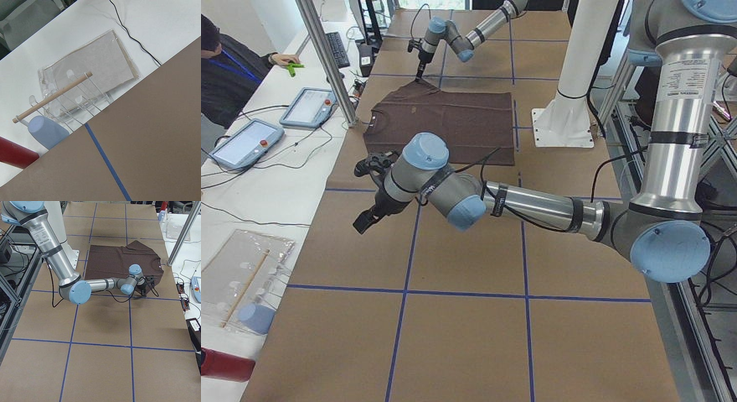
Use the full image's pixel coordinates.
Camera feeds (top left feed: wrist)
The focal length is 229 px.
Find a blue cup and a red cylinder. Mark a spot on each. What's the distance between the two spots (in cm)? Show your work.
Blue cup: at (48, 130), depth ≈ 60.8 cm
Red cylinder: at (1, 153), depth ≈ 60.3 cm
Gap in the image plane ≈ 13.6 cm
Depth gap = 60.8 - 60.3 = 0.5 cm
Straight-line distance = sqrt(gap in the image plane^2 + depth gap^2) = sqrt(13.6^2 + 0.5^2) = 13.6 cm
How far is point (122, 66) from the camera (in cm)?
79.5
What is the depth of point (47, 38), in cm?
101.3
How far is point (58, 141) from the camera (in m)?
0.632
